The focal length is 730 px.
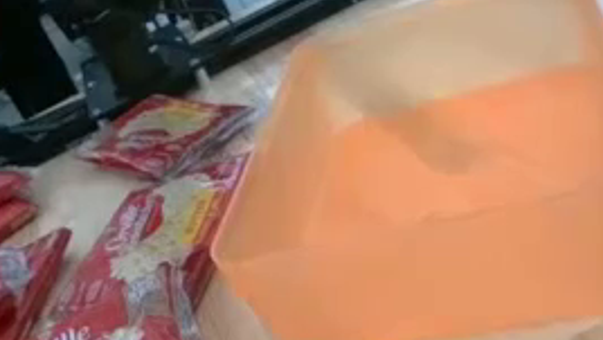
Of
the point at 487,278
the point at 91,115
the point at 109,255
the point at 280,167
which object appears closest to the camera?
the point at 487,278

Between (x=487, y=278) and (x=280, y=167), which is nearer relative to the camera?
(x=487, y=278)

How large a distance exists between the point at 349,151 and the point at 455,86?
83mm

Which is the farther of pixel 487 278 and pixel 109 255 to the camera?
pixel 109 255

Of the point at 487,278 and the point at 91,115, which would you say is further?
the point at 91,115

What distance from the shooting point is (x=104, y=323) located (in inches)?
15.03

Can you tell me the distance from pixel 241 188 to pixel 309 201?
0.11 meters

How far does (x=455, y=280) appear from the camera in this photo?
0.966 feet

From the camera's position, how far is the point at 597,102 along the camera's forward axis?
43.4 centimetres

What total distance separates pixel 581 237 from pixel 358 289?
87mm

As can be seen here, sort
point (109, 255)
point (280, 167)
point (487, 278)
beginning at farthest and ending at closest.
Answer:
point (109, 255) > point (280, 167) > point (487, 278)

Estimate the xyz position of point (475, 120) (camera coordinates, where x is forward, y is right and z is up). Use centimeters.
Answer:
(47.0, 10.9, 2.9)

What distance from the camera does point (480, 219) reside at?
271 mm

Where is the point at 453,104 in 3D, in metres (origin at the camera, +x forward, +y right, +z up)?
(0.500, 0.100, 0.042)

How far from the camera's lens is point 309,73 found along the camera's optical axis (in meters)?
0.49

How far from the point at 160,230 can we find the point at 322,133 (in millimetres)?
126

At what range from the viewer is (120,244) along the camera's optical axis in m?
0.47

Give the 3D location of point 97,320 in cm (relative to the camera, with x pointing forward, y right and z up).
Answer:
(38.7, -11.2, -8.3)

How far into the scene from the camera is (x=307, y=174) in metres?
0.44

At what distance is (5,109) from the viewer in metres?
1.15

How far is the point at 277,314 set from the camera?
0.30 meters

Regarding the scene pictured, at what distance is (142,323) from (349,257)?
13.8 centimetres

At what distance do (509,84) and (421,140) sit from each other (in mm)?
72
